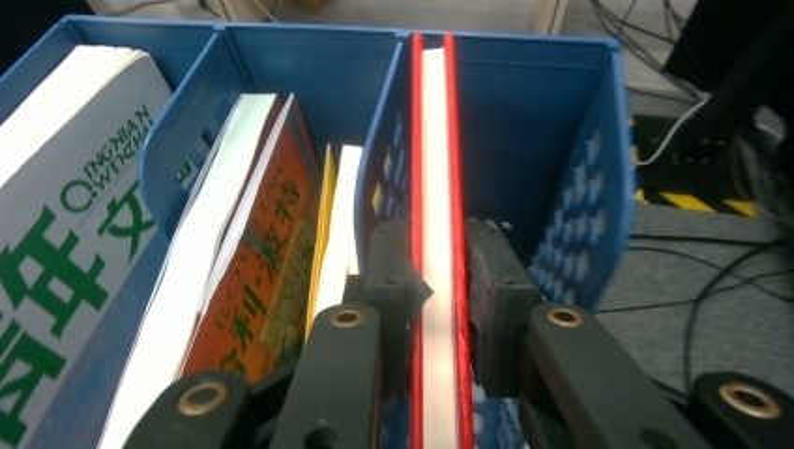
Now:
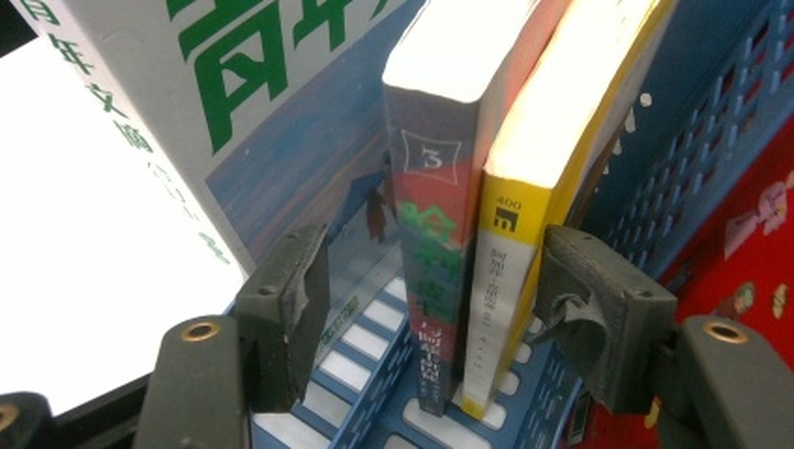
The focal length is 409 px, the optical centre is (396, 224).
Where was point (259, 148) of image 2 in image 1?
[60, 411]
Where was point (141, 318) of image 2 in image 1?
out of view
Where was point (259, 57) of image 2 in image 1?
[26, 369]
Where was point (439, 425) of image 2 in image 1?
out of view
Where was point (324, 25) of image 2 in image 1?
[81, 304]
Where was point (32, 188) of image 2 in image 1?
out of view
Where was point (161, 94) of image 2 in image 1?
out of view
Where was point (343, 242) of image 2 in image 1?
hidden
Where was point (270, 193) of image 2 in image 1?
[89, 422]
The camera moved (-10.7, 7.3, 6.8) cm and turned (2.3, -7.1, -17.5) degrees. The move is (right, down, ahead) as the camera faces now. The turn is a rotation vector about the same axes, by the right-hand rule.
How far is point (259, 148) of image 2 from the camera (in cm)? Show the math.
Match in image 1: (60, 411)
Lens distortion: small
Corrected for the turn = (60, 411) rotated by (-2.3, 7.1, 17.5) degrees = (95, 318)
Parallax in y = 318 - 148 = 170 px
Pixels from centre = 318 - 224 = 94 px
Depth = (focal length * move down - pixels from centre * move ahead) / parallax = (409 * 7.3 - 94 * 6.8) / 170 = (2985.7 - 639.2) / 170 = 2346.5 / 170 = 13.8 cm
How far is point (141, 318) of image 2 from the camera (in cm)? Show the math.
Match in image 1: out of view, so can't triangulate
Depth ~ 29.9 cm
